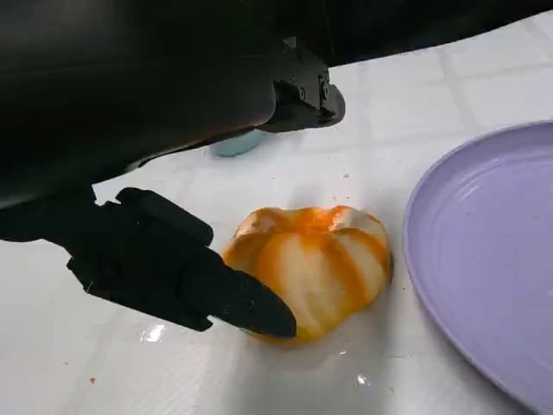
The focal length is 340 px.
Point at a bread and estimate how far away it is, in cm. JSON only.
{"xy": [311, 269], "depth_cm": 17.8}
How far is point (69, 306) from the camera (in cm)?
27.4
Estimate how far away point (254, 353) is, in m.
0.202
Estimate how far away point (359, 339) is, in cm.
19.0
